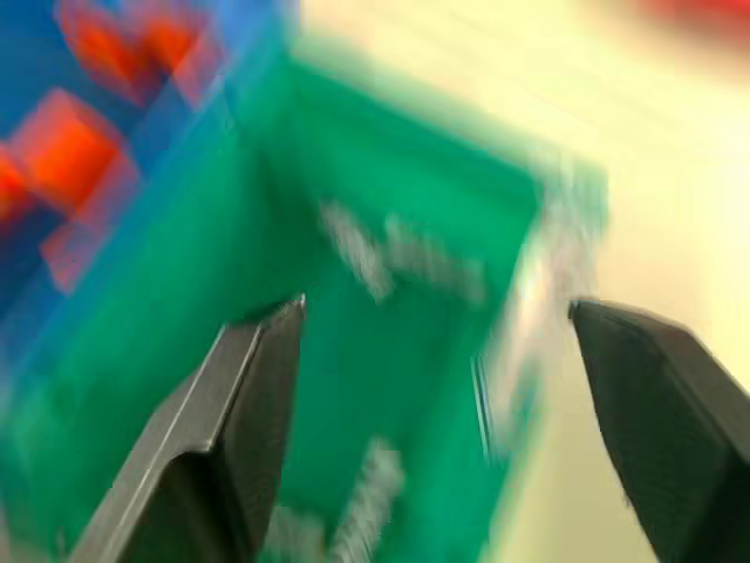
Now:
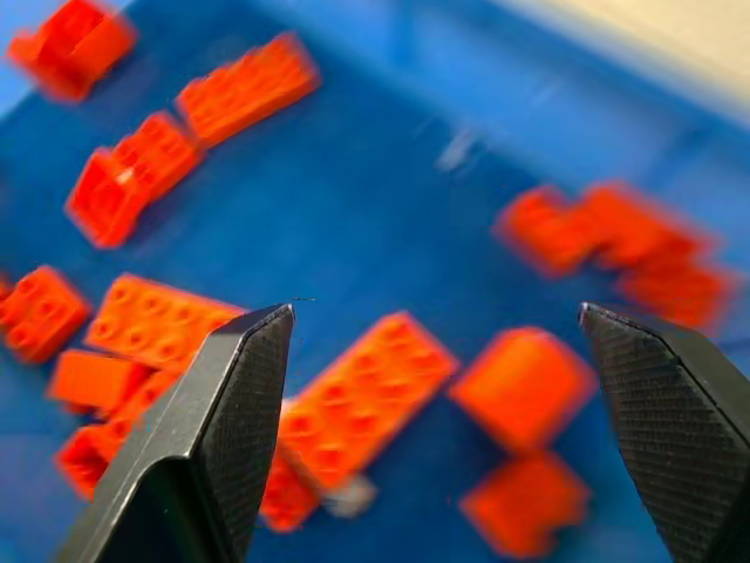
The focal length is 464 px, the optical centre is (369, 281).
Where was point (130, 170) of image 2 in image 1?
out of view
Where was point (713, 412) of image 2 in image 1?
on the gripper
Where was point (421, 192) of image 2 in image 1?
out of view
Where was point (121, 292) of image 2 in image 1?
out of view
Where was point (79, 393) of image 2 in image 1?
out of view
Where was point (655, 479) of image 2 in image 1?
on the gripper
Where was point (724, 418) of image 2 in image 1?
on the gripper
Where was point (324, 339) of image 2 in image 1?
out of view
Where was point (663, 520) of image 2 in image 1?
on the gripper
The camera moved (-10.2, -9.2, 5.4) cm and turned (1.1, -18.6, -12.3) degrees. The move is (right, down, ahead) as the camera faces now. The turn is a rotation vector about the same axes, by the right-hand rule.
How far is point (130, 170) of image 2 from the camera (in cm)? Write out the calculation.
In image 1: out of view, so can't triangulate
Depth by eye ~ 20.3 cm
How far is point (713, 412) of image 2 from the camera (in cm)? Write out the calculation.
In image 1: it moves with the camera, so can't triangulate
Depth by eye ~ 6.2 cm
